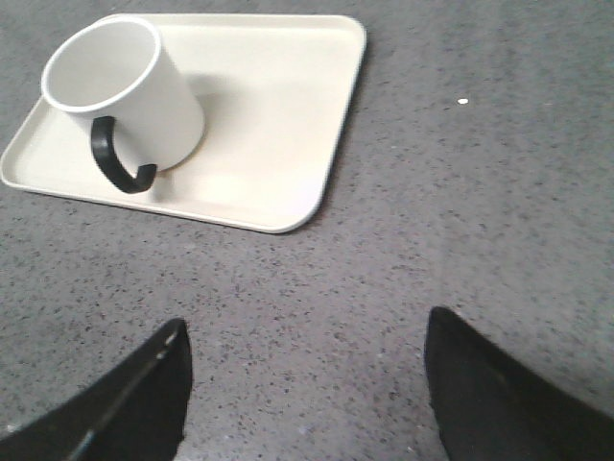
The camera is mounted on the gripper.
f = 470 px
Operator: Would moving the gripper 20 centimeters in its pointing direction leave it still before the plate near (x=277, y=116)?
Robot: yes
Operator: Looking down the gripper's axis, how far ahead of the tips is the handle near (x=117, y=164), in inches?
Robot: 8.7 inches
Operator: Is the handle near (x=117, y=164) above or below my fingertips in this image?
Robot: above
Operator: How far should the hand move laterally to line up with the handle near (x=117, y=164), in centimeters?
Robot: left: 13.3 centimeters
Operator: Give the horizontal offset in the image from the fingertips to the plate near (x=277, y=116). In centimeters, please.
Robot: left: 2.7 centimeters
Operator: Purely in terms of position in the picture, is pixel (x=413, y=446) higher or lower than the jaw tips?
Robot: lower
